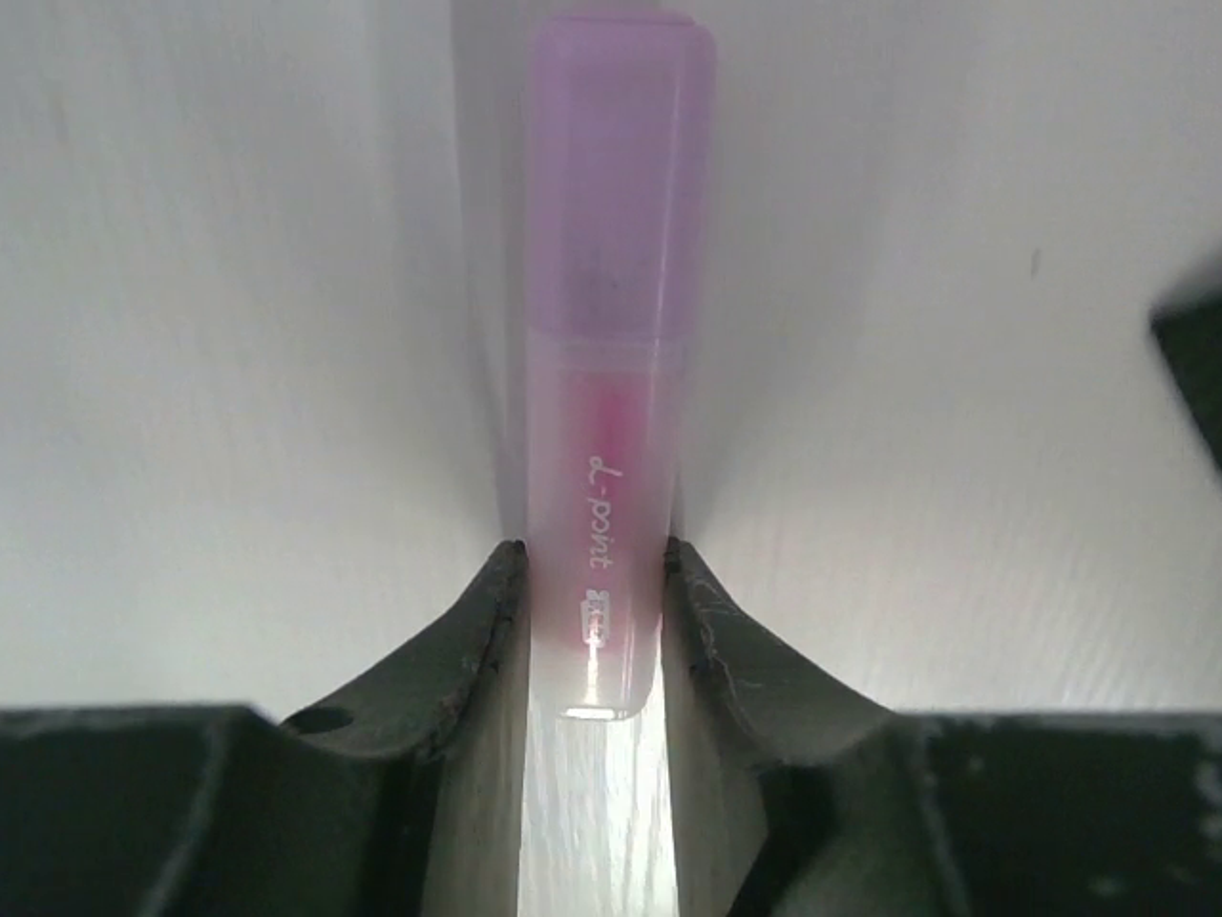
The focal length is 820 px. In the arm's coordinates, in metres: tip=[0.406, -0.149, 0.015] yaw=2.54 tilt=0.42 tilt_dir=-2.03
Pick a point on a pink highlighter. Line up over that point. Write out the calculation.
Pink highlighter: at (623, 65)
Going straight down, the gripper lands at: (598, 559)
Offset right in the image ≈ 0.005 m
Offset up in the image ≈ 0.081 m
Image right, in the arm's axes = (cos(yaw), sin(yaw)) = (cos(2.54), sin(2.54)) = (-0.824, 0.566)
Image up, in the arm's axes = (-sin(yaw), cos(yaw)) = (-0.566, -0.824)
Move = offset right × image right + offset up × image up = 0.005 × (-0.824, 0.566) + 0.081 × (-0.566, -0.824) = (-0.050, -0.064) m
Target = tip + move = (0.406, -0.149) + (-0.050, -0.064) = (0.356, -0.213) m
Distance to move = √((-0.050)² + (-0.064)²) = 0.081 m
Lined up before the move (within 0.02 m)? 0.081 ≥ 0.02, so no
